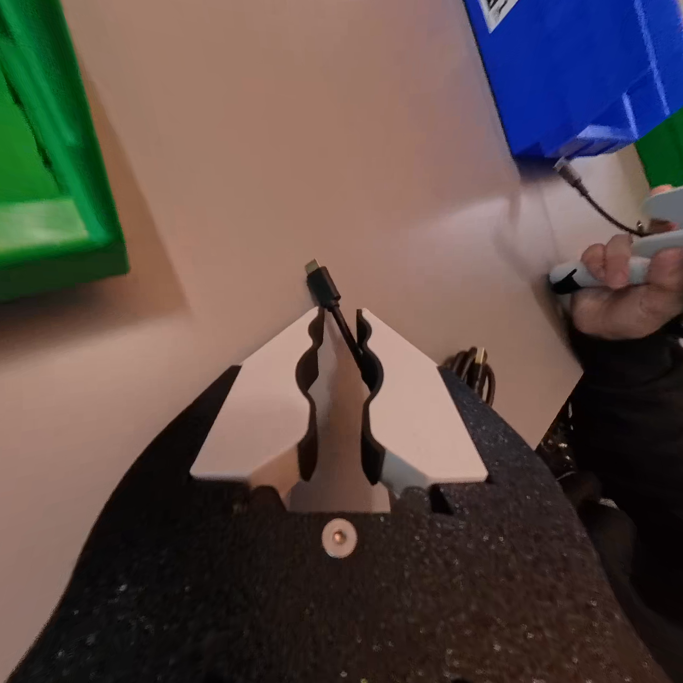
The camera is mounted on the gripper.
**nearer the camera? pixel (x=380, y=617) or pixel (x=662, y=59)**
pixel (x=380, y=617)

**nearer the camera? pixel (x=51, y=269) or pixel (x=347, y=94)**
pixel (x=51, y=269)

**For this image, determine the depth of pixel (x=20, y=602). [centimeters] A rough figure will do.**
9 cm

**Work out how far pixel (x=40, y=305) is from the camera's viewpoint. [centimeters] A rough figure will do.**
11 cm

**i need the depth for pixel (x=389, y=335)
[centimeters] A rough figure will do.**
11 cm

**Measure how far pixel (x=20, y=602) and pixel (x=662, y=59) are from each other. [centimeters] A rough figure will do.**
65 cm

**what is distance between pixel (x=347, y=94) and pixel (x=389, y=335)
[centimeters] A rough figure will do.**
18 cm

